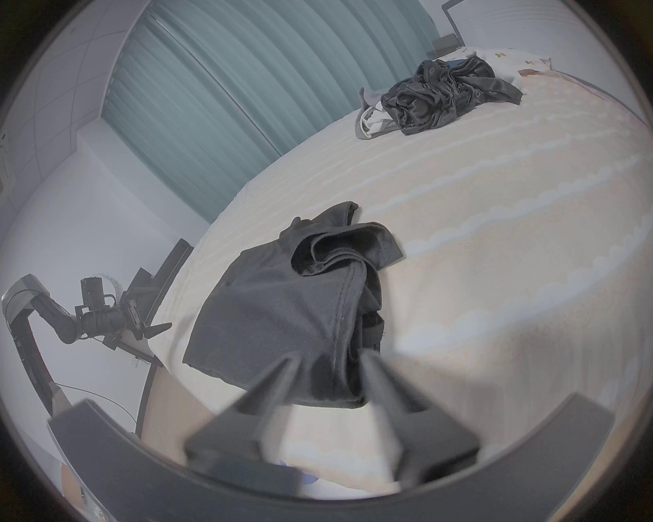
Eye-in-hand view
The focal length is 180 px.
Checking: how far is the point at <362, 275> from my camera right now? Tell me briefly.
Answer: I'd say 13.5 centimeters.
Judging from the image, how far is the point at <257, 214> from the point at <362, 275>? Tell me briefly.
Answer: About 45.3 centimeters apart.
How far into the scene is the point at <429, 250>, counting from the camera? Tell me briefly.
Answer: 12.9 centimeters.
How far does the camera sit from the point at <257, 214>? Tell me briefly.
Answer: The point at <257, 214> sits about 49.4 centimeters away.
The point at <181, 349> — depth? Tell me briefly.
Answer: About 28.3 centimeters from the camera.
Distance between the point at <181, 349> and the point at <429, 250> please
Tell me briefly.
Answer: The distance is about 46.1 centimeters.
